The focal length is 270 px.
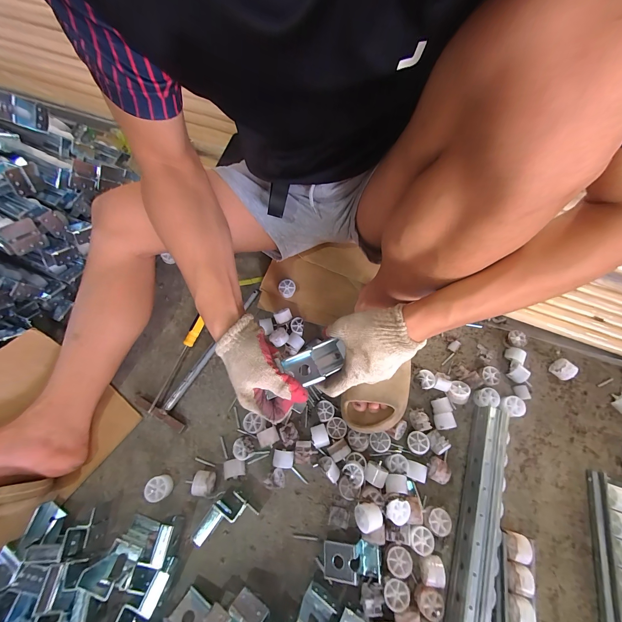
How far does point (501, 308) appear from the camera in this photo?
0.904 ft

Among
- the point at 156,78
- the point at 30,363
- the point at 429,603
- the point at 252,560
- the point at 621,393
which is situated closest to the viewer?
the point at 156,78

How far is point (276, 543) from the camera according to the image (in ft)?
1.399

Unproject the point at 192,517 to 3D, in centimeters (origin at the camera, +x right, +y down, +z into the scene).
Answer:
(-18.9, 33.2, 43.7)

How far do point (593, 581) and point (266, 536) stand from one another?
0.490 meters

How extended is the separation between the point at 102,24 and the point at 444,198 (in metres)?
0.298

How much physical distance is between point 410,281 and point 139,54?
344mm

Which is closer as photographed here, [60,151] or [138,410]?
[138,410]

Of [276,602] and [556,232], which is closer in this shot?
[556,232]

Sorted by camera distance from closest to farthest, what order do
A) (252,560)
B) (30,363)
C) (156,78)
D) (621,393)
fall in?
(156,78)
(252,560)
(30,363)
(621,393)

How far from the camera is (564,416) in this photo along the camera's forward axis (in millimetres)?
510

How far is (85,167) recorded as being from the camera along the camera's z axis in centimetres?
50.6

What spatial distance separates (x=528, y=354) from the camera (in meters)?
0.549

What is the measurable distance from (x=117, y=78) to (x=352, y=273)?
1.482 ft

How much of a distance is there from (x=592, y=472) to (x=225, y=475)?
611mm

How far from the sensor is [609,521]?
41.2cm

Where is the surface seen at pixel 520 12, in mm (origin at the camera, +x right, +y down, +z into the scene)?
(109, -155, 142)

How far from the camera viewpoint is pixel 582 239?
24.2 centimetres

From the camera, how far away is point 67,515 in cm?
43.0

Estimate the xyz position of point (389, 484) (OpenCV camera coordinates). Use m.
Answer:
(0.126, 0.279, 0.440)

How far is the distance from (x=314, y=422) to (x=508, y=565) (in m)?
0.333

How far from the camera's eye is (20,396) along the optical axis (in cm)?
45.7

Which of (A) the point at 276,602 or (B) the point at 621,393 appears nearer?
(A) the point at 276,602
